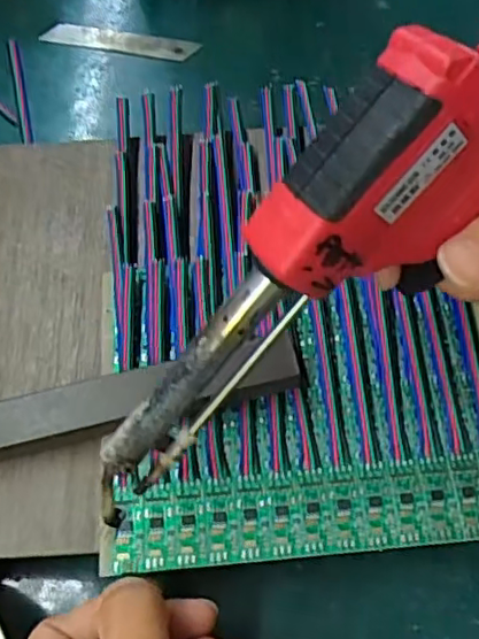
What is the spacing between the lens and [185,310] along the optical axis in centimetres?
30.9

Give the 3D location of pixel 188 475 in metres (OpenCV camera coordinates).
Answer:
(-0.020, 0.062, 0.282)

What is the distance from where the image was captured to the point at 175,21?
0.46 m

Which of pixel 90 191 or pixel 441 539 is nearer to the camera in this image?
pixel 441 539

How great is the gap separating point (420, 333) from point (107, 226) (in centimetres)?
15.1

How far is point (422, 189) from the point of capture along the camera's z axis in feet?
0.67

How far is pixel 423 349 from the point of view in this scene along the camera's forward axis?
0.30m

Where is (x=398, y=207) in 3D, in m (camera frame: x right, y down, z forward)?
(0.047, -0.033, 0.205)

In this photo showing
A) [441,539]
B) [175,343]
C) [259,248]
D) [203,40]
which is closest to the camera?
[259,248]

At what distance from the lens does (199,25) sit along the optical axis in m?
0.45

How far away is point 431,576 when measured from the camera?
0.952 feet

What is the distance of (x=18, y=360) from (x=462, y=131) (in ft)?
0.68

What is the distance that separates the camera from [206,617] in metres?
0.26

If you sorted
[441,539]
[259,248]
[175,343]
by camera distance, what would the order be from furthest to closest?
[175,343] > [441,539] > [259,248]

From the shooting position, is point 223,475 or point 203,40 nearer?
point 223,475

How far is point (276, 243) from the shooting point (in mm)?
204

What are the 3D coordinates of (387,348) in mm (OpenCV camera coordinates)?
(63, 12, 299)

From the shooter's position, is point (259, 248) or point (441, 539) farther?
point (441, 539)

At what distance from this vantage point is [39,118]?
0.42 meters

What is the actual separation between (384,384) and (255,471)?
65mm

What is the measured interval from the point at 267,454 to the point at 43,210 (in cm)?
16.2

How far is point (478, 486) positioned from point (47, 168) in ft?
0.82
